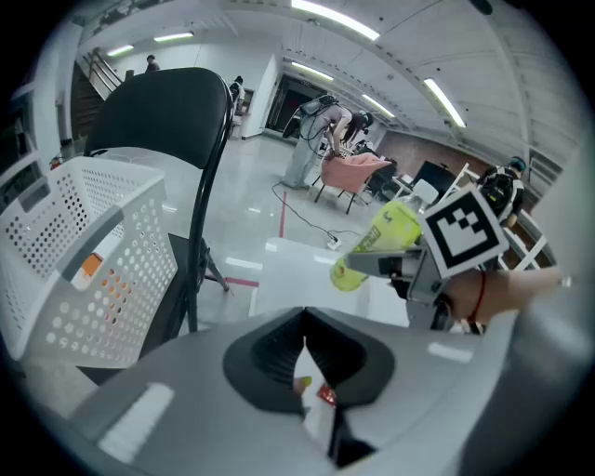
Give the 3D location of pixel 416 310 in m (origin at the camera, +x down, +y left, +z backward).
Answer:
(0.081, -0.126, -0.118)

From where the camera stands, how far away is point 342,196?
2.349 metres

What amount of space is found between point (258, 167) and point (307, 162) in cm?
79.2

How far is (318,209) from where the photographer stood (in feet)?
5.301

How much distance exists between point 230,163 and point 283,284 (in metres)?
2.069

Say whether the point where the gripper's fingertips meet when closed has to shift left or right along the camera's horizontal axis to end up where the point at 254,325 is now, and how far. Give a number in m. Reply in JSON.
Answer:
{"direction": "left", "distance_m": 0.035}

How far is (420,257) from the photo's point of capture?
0.352 feet

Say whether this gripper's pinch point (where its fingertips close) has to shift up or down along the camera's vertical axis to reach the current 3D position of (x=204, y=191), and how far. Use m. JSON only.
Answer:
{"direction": "up", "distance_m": 0.128}

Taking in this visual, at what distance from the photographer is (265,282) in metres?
0.289

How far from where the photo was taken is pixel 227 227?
921 mm

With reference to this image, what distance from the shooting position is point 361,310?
0.327 metres

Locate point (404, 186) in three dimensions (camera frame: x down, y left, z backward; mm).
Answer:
(-1380, -2746, -3132)

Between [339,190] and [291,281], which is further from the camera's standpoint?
[339,190]

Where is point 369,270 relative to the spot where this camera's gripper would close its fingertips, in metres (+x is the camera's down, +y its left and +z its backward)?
(-0.012, -0.078, -0.057)

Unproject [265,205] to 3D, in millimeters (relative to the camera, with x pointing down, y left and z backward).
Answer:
(-300, 344, -1273)

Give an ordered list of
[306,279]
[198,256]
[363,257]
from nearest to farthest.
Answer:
[363,257], [198,256], [306,279]

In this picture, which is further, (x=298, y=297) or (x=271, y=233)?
(x=271, y=233)

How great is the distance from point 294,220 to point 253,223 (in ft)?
1.244

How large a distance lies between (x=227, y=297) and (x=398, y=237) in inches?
28.29

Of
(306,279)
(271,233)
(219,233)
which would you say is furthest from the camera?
(271,233)

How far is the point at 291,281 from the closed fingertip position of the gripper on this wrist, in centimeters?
21.5

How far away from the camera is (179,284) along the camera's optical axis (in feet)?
0.744

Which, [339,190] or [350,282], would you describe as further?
[339,190]

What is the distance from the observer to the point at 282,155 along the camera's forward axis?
116.44 inches

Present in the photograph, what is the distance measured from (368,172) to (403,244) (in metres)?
1.702

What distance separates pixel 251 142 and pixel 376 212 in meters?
3.410

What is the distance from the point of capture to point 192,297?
225mm
